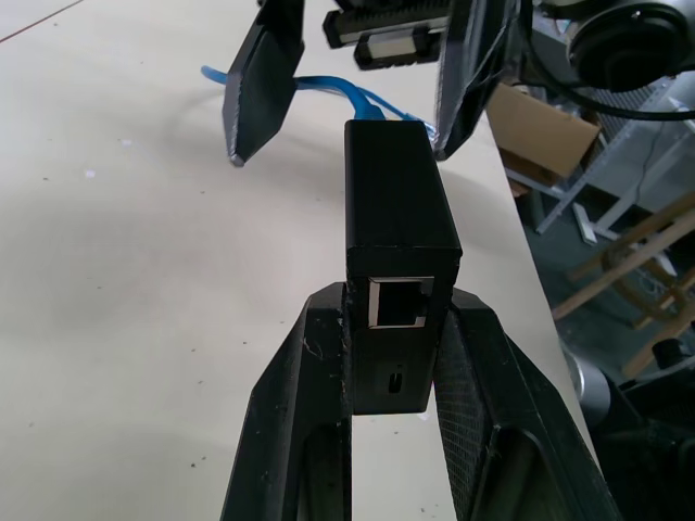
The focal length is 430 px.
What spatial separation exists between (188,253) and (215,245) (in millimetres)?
14

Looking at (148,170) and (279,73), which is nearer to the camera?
(279,73)

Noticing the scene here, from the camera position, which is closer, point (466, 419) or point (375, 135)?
point (466, 419)

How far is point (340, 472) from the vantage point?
62 mm

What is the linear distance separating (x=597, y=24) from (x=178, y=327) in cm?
26.3

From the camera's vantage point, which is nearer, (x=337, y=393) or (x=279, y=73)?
(x=337, y=393)

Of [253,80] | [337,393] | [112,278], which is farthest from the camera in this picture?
[112,278]

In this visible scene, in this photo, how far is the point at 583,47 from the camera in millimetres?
235

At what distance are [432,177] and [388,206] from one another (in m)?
0.014

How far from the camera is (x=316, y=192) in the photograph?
0.268 m

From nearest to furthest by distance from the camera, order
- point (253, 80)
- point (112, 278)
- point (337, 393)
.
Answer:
point (337, 393) < point (253, 80) < point (112, 278)

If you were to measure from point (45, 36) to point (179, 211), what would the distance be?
7.09 inches

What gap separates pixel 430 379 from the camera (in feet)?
0.314

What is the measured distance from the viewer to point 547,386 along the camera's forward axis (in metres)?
0.065

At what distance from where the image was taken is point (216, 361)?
0.176 m

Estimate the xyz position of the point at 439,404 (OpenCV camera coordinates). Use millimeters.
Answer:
(19, 30, 89)

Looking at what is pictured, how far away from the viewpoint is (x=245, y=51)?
5.41 inches

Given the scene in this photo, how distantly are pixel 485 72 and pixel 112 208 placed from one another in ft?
0.604

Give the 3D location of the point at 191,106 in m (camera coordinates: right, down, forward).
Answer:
(-0.104, -0.104, 0.285)

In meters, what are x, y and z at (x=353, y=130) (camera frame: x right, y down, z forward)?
(0.001, -0.031, 0.101)

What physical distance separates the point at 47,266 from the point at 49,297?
0.017 metres

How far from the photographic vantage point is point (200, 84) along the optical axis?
30.6 centimetres

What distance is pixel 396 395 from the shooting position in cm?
9.9
